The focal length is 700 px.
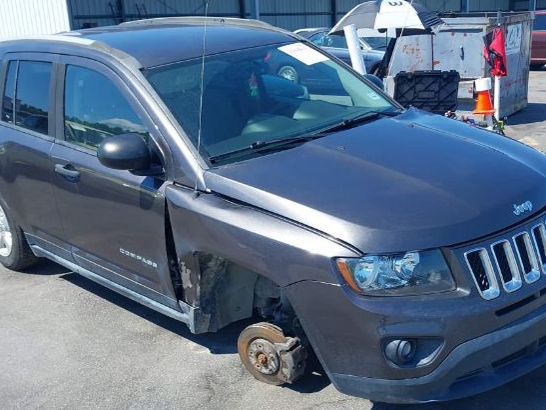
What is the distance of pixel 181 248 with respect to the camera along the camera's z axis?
367cm

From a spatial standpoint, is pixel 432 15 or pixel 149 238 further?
pixel 432 15

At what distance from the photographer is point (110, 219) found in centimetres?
413

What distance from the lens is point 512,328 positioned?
305 cm

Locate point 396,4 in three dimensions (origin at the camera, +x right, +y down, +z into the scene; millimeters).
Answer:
(1917, -3097, 11037)

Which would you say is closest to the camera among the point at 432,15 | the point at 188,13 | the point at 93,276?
the point at 93,276

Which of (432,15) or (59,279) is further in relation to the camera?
(432,15)

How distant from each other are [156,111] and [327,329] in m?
1.57

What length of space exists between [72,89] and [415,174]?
2279 mm

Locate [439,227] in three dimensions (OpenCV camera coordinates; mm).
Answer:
(719, 98, 3018)

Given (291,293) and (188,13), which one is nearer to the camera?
(291,293)

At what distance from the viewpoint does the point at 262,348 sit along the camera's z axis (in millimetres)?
3641

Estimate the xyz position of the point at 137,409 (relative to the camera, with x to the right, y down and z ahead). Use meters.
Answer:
(-0.72, 1.08, 3.62)

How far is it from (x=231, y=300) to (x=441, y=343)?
128 centimetres

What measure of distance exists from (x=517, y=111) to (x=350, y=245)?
10.9m

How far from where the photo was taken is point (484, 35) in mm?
11181

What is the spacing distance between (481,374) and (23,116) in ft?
11.5

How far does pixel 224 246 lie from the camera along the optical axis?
340 centimetres

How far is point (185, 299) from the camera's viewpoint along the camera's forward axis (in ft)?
12.6

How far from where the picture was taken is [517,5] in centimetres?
4693

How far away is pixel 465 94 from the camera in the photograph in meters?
11.7

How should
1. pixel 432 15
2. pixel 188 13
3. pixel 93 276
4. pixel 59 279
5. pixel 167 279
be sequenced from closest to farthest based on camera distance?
pixel 167 279 → pixel 93 276 → pixel 59 279 → pixel 432 15 → pixel 188 13

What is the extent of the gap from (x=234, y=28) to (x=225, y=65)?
67 centimetres
